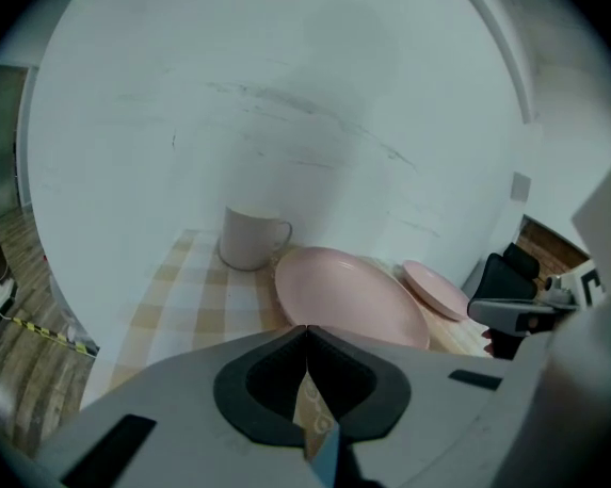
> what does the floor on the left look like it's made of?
Wood or wood-effect planks.
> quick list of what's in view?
A pale mug, two pink plates, a checked tablecloth, a scuffed white wall, a dark chair and part of the gripper.
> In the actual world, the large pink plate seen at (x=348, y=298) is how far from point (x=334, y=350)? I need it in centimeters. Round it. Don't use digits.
Twenty centimetres
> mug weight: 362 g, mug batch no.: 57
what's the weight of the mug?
The mug weighs 362 g.
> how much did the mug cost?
Can't tell from a photo.
